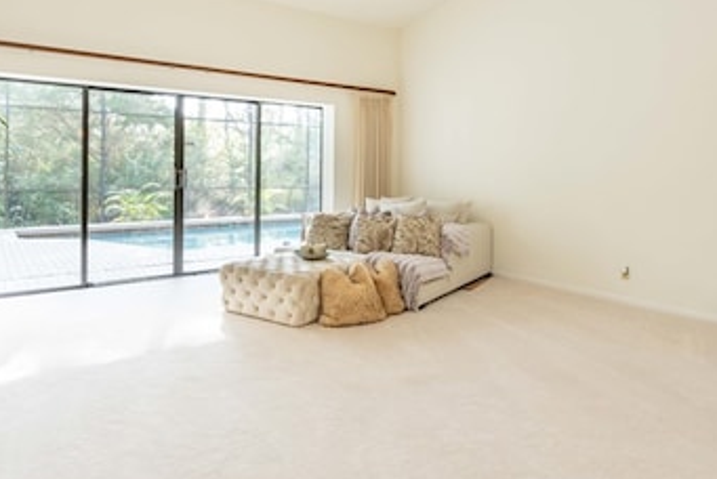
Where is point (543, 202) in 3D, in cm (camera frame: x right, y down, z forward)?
(189, -40, 523)

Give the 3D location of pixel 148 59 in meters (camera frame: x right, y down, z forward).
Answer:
(-2.03, -1.77, 5.10)

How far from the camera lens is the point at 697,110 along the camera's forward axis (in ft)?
12.9

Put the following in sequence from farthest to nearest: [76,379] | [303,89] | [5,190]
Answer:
[303,89] → [5,190] → [76,379]

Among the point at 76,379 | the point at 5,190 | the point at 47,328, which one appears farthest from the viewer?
the point at 5,190

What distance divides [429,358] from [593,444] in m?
1.20

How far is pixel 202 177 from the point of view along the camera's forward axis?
5764mm

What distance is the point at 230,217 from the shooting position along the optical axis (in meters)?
6.06

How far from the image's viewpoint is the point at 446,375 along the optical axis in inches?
125

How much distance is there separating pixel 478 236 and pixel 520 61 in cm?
189

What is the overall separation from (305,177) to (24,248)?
2966 millimetres

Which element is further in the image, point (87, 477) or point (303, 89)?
point (303, 89)

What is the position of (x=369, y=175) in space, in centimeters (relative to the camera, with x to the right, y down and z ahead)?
(16, -86, 674)

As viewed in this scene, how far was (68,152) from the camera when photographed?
16.4 ft

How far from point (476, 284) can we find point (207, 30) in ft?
12.6

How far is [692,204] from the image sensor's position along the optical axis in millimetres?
4074

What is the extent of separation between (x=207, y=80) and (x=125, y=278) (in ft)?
7.08

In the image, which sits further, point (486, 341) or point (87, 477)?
point (486, 341)

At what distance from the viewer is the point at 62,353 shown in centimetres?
358

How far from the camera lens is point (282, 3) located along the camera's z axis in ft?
19.0

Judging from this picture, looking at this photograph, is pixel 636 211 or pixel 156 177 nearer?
pixel 636 211

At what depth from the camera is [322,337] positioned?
12.6ft

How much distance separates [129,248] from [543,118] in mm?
4397
